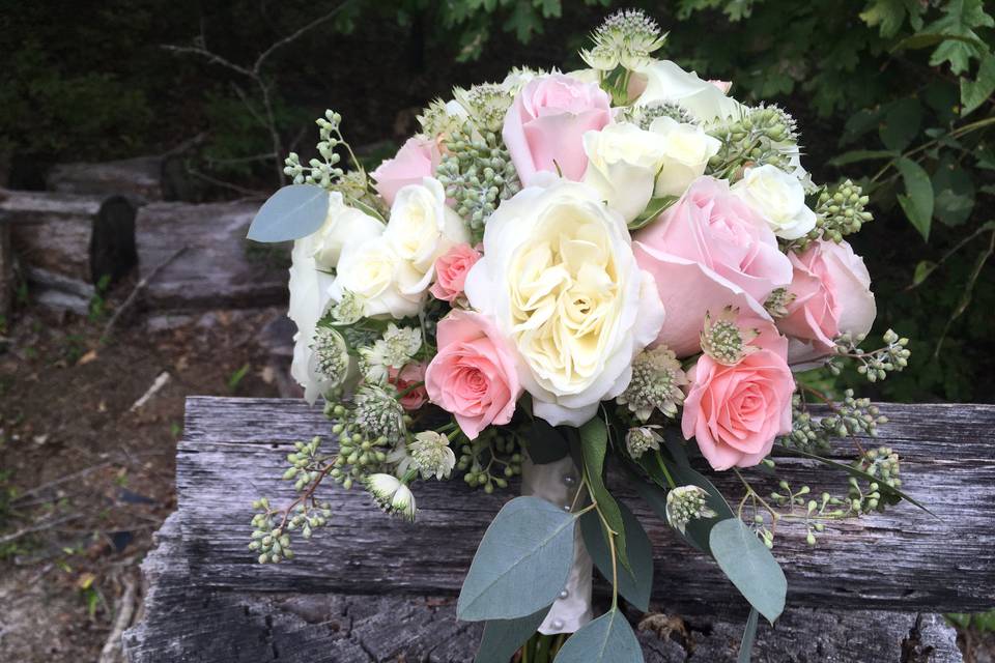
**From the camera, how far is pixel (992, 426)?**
roughly 26.8 inches

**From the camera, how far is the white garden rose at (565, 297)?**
roughly 18.6 inches

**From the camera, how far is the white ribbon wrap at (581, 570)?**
roughly 23.3 inches

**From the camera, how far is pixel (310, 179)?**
roughly 21.3 inches

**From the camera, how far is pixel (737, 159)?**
roughly 20.2 inches

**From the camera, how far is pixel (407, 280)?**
roughly 19.6 inches

